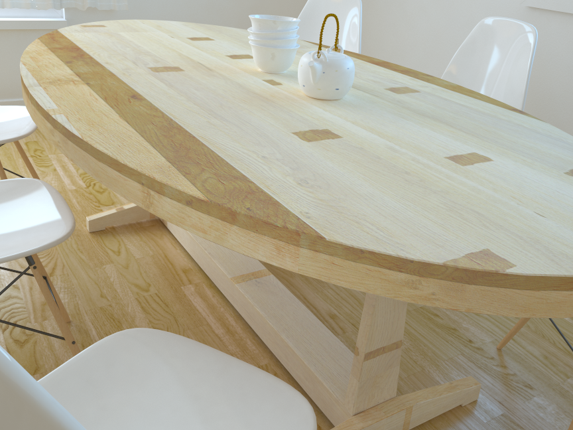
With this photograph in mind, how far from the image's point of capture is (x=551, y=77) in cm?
266

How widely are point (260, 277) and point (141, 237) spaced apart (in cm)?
61

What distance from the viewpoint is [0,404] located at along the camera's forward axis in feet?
1.30

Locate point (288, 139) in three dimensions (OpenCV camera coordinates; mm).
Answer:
(5, -153, 1175)

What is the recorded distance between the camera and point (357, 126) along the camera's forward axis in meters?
1.29

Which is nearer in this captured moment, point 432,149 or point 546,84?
point 432,149

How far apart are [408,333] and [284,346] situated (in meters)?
0.44

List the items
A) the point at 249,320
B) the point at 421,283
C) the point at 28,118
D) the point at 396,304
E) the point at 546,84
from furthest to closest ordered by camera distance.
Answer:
the point at 546,84, the point at 28,118, the point at 249,320, the point at 396,304, the point at 421,283

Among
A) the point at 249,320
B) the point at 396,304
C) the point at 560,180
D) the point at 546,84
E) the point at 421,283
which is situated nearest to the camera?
the point at 421,283

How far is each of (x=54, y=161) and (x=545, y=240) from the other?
99.6 inches

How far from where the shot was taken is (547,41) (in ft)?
8.65

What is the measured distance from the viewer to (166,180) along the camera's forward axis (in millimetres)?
941

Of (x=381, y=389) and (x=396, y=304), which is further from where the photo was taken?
(x=381, y=389)

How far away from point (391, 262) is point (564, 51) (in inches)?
89.0

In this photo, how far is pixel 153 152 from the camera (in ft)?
3.44

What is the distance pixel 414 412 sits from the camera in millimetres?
1455

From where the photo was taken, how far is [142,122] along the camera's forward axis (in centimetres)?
120

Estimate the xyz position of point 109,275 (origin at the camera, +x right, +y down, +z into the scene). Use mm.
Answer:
(-593, 202, 2009)

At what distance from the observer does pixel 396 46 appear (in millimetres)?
3489

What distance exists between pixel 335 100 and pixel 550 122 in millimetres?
1665

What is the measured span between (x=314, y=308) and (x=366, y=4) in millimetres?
2427

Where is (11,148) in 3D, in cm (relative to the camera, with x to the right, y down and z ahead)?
(-139, -34, 298)

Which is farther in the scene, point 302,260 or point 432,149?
point 432,149
